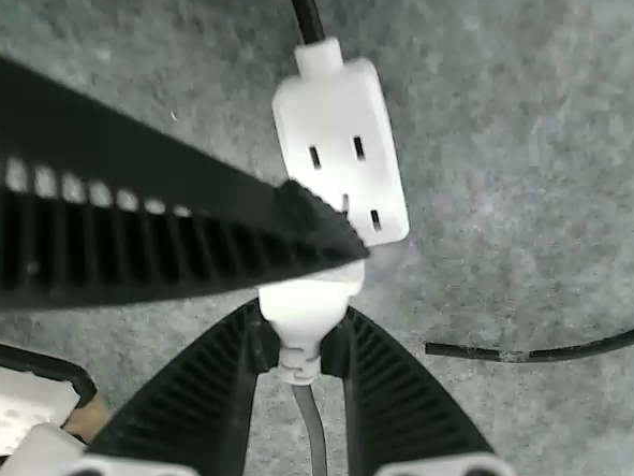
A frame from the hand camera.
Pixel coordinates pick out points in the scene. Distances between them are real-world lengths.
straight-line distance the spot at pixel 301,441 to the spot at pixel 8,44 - 180 millimetres
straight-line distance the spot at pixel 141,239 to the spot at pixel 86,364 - 164 millimetres
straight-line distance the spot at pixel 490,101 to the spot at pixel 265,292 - 87 millimetres
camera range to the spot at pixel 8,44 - 142 millimetres
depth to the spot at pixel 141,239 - 62 millimetres
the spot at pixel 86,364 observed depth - 201 millimetres
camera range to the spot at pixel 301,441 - 212 millimetres
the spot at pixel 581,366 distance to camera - 183 millimetres
